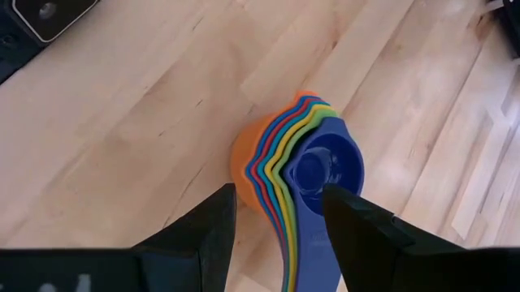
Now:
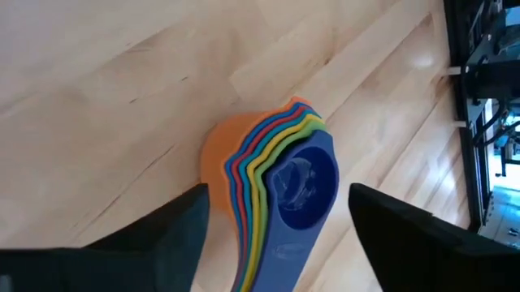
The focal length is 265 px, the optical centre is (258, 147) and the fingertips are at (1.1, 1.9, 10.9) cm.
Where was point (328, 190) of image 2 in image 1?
[354, 172]
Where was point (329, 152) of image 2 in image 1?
[344, 135]
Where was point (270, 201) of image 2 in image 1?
[293, 195]
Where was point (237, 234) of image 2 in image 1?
[274, 231]
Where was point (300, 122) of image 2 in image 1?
[307, 114]
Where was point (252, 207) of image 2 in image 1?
[279, 204]
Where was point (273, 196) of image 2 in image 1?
[294, 190]
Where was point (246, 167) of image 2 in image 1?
[264, 169]
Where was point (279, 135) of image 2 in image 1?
[288, 131]
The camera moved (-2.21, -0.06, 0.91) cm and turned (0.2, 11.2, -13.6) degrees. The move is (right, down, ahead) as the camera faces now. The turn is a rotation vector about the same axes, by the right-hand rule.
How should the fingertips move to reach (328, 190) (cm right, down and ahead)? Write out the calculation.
Match in image 1: (354, 172)
Lens distortion: small
With the camera's turn undone = (354, 172) rotated by (-0.2, -11.2, 13.6) degrees = (291, 187)
Disparity in x = 291 - 328 = -37 px
Pixels from centre = 291 - 258 = 33 px
Depth = (focal length * move right - pixels from centre * move ahead) / disparity = (265 * (-2.21) - 33 * 0.91) / (-37) = (-585.65 - 30.03) / (-37) = -615.68 / (-37) = 16.6 cm
Right of the camera = (x - centre x) * depth / focal length = (328 - 258) * 16.6 / 265 = 4.4 cm
Down from the camera = (y - centre y) * depth / focal length = (190 - 147) * 16.6 / 265 = 2.7 cm
From the fingertips = (right, down, depth) - fingertips = (4.4, 2.7, 16.6) - (1.1, 1.9, 10.9) = (3.3, 0.8, 5.7) cm
Would the fingertips close on that exact spot? no
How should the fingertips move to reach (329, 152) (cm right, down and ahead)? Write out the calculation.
Match in image 1: (344, 135)
Lens distortion: small
With the camera's turn undone = (344, 135) rotated by (-0.2, -11.2, 13.6) degrees = (290, 150)
Disparity in x = 290 - 329 = -39 px
Pixels from centre = 290 - 258 = 32 px
Depth = (focal length * move right - pixels from centre * move ahead) / disparity = (265 * (-2.21) - 32 * 0.91) / (-39) = (-585.65 - 29.12) / (-39) = -614.77 / (-39) = 15.8 cm
Right of the camera = (x - centre x) * depth / focal length = (329 - 258) * 15.8 / 265 = 4.2 cm
Down from the camera = (y - centre y) * depth / focal length = (152 - 147) * 15.8 / 265 = 0.3 cm
From the fingertips = (right, down, depth) - fingertips = (4.2, 0.3, 15.8) - (1.1, 1.9, 10.9) = (3.1, -1.6, 4.9) cm
Would the fingertips close on that exact spot? no
